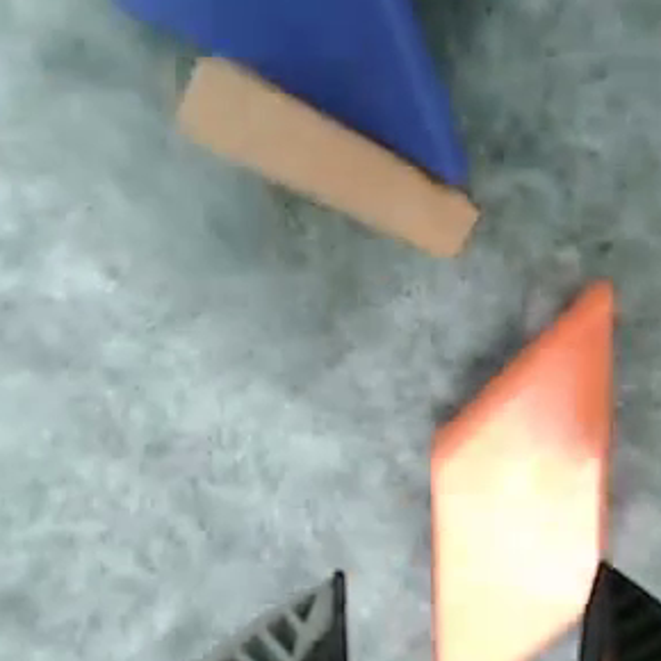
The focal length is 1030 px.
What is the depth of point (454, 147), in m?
0.134
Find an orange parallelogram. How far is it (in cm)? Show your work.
Pixel: (525, 500)
Opposite edges: (431, 501), (609, 501)
Size in the image = 609 - 431 = 178 px
Physical size ≈ 2.6 cm
Distance from the camera = focal length × physical size / size in the image = 1030 × 2.6 / 178 = 15.0 cm
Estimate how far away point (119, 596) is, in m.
0.167
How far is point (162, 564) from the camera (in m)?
0.165
